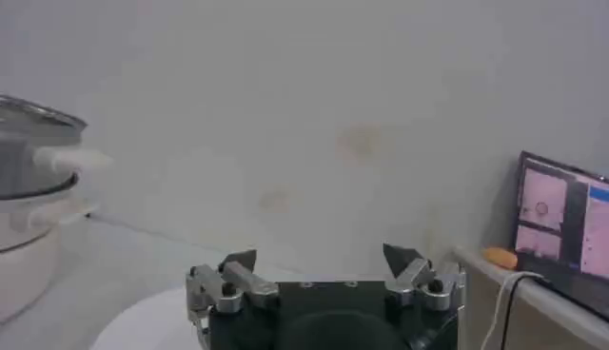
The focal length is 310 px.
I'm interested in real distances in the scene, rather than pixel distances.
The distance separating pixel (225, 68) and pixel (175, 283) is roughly 0.410 m.
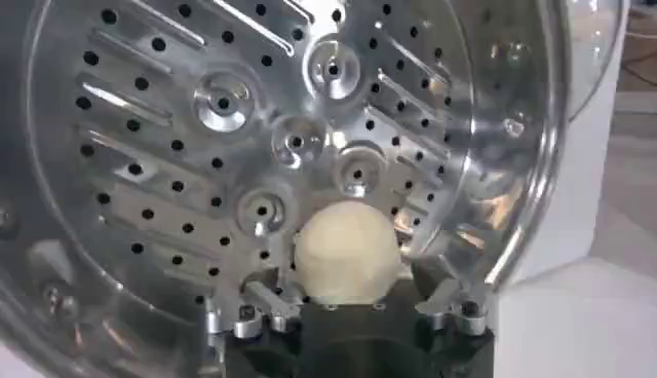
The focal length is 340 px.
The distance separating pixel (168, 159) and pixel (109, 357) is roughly 0.106 m.
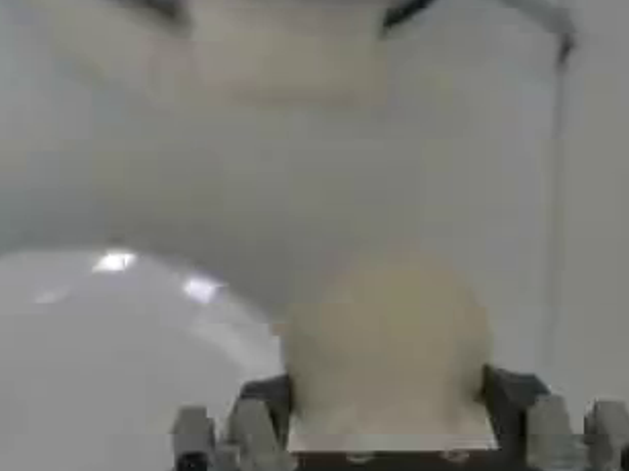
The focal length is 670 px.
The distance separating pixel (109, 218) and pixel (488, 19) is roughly 0.344 m.
